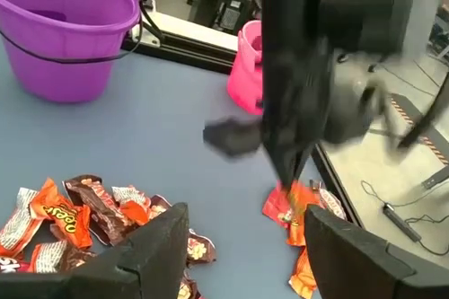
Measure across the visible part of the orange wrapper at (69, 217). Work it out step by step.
Physical span ~ 5.7 cm
Opposite edges: (38, 194), (88, 231)
Span in pixels = sqrt((88 - 38)**2 + (231 - 194)**2) = 62 px
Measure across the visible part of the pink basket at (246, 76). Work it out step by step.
Physical span ~ 14.3 cm
Opposite edges: (244, 25), (244, 109)
Span in pixels = 109 - 25 = 84 px
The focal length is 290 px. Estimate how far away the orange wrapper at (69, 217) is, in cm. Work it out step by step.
Distance from the camera = focal length * physical span / span in pixels = 290 * 5.7 / 62 = 26.7 cm
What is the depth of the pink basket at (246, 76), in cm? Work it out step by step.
Distance from the camera = focal length * physical span / span in pixels = 290 * 14.3 / 84 = 49.4 cm
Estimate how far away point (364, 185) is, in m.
2.047
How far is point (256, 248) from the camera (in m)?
0.367
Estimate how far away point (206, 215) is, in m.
0.369
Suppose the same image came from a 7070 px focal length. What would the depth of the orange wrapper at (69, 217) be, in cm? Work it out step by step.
Distance from the camera = focal length * physical span / span in pixels = 7070 * 5.7 / 62 = 650.0 cm
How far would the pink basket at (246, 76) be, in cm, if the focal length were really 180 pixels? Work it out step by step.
Distance from the camera = focal length * physical span / span in pixels = 180 * 14.3 / 84 = 30.6 cm
